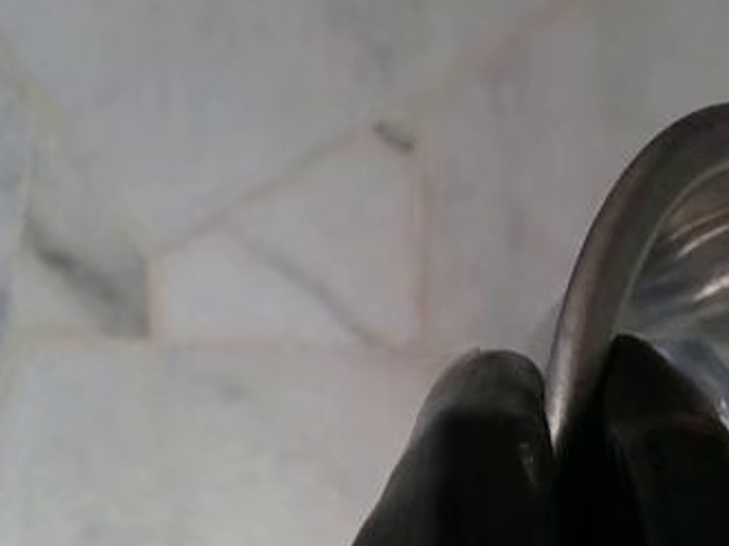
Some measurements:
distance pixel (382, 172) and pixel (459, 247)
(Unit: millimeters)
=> 82 mm
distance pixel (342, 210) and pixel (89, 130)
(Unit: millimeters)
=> 203 mm
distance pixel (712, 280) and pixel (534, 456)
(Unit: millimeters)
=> 85 mm
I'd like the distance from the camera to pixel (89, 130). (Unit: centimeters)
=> 71.8 cm
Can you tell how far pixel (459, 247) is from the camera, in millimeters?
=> 674 mm
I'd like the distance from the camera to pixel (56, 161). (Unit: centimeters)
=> 71.8 cm
